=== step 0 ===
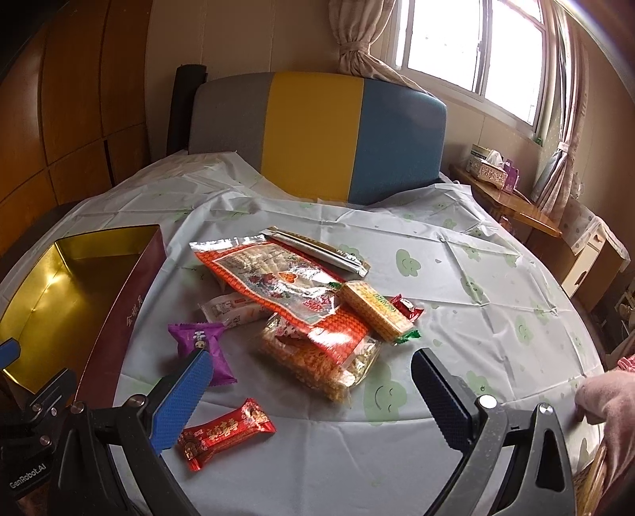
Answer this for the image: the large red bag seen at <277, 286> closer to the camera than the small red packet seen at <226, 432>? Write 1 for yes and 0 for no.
0
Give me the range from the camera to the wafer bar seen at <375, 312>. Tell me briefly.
Roughly 25.0 cm from the viewpoint.
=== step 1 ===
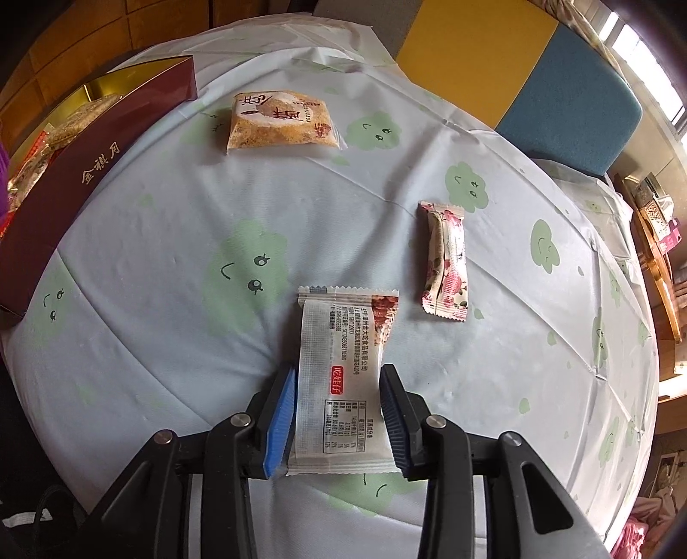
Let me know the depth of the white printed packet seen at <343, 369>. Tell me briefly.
11.4 cm.
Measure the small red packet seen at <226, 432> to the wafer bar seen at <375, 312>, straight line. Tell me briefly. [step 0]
My estimate is 18.6 cm.
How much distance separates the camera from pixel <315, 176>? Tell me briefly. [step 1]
It's 16.4 cm away.
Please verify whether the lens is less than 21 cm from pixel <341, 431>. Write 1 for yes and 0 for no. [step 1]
1
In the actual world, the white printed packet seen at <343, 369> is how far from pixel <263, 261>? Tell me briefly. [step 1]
roughly 7.1 cm
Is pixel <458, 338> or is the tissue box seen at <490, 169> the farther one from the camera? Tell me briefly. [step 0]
The tissue box seen at <490, 169> is the farther one.
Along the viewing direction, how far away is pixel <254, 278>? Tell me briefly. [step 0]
The depth is 25.9 cm.
